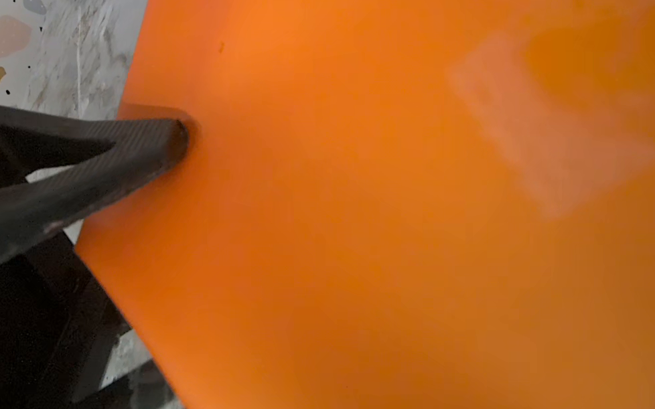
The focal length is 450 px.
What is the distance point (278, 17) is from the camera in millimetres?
84

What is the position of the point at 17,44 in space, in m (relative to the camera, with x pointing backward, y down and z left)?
(-0.542, -0.210, 0.441)

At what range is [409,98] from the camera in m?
0.07

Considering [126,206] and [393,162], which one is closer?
[393,162]

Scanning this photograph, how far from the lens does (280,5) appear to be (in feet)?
0.28

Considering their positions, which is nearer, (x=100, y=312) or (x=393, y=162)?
(x=393, y=162)

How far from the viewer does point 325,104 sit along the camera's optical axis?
0.243ft

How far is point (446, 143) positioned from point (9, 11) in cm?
69.0

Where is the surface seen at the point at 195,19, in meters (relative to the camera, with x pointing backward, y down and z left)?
(-0.102, -0.042, 0.032)

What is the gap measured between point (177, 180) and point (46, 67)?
49.0 cm

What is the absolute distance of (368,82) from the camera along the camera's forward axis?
0.07 metres

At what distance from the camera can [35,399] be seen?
128mm

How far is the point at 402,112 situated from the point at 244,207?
1.29 inches

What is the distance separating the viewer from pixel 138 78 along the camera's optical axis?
115 mm

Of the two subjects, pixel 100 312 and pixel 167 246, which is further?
pixel 100 312

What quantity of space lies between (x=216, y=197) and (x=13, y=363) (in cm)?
9.2

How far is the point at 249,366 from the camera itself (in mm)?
75

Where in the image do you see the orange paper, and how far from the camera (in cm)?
(455,146), 6.1 cm
